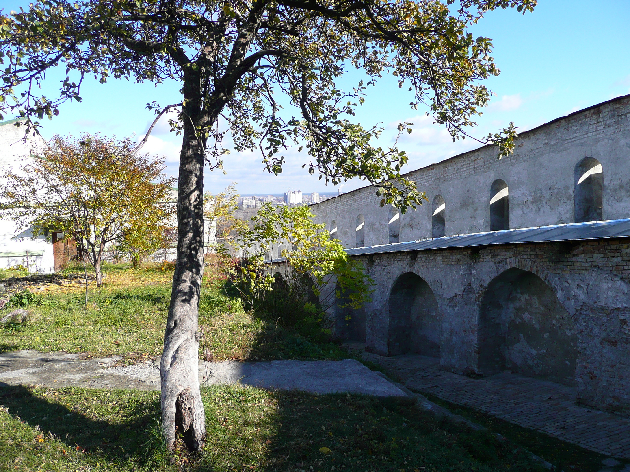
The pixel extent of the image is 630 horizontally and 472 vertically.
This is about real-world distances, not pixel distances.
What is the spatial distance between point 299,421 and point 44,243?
2197 centimetres

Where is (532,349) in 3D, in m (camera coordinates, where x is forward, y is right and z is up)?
(10.46, 5.09, -2.65)

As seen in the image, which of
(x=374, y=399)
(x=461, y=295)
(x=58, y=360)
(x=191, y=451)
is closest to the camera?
(x=191, y=451)

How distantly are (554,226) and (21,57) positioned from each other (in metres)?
10.1

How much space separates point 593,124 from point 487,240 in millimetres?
3570

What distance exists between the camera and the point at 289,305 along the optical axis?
12879 mm

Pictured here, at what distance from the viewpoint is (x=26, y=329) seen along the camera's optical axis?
11056mm

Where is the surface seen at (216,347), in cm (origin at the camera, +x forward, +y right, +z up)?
(964, -207, -235)

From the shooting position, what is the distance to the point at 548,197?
1137cm

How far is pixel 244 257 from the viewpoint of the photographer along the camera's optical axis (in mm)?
17067

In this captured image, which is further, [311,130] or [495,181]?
[495,181]

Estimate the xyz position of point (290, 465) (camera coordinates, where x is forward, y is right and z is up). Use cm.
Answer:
(468, -25, -238)

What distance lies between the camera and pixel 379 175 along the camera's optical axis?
5.61 metres

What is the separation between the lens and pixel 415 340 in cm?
1411

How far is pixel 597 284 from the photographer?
26.1 feet

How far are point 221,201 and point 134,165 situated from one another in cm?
842

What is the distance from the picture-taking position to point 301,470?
4625mm

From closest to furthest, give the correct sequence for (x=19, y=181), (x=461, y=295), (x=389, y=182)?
(x=389, y=182)
(x=461, y=295)
(x=19, y=181)

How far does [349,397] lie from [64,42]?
20.0ft

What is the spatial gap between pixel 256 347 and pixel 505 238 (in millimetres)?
6048

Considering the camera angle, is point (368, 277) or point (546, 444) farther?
point (368, 277)

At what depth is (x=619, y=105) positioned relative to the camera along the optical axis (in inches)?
382

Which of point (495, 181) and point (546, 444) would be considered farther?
point (495, 181)
